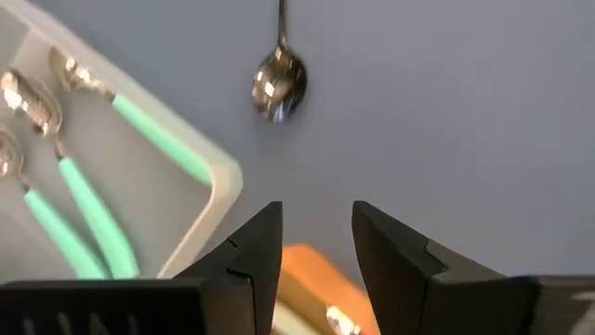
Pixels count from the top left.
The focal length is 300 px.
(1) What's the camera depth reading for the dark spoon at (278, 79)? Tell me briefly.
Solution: The camera is 0.211 m from the dark spoon at (278, 79).
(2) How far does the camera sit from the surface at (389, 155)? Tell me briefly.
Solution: 0.206 m, roughly.
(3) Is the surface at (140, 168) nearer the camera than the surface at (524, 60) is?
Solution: no
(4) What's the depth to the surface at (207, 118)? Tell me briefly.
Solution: About 0.229 m from the camera.
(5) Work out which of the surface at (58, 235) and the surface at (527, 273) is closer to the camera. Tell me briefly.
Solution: The surface at (527, 273) is the nearer one.
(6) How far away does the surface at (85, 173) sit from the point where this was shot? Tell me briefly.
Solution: 0.254 m, roughly.
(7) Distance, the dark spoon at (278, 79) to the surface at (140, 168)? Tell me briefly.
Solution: Looks like 0.132 m.
